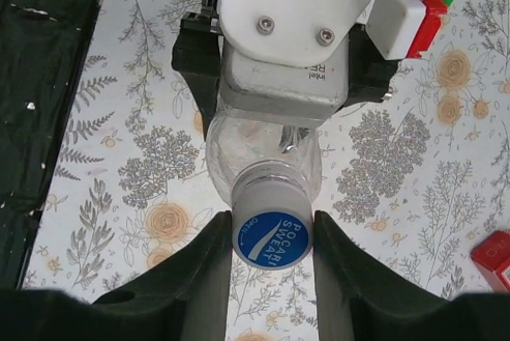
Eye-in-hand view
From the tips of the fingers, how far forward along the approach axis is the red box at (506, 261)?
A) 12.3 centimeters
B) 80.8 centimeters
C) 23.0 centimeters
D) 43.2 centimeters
A
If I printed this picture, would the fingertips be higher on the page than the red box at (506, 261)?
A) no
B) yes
B
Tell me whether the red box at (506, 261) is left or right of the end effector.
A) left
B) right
B
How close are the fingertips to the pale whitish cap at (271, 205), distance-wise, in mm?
15 millimeters
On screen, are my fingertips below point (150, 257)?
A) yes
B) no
B
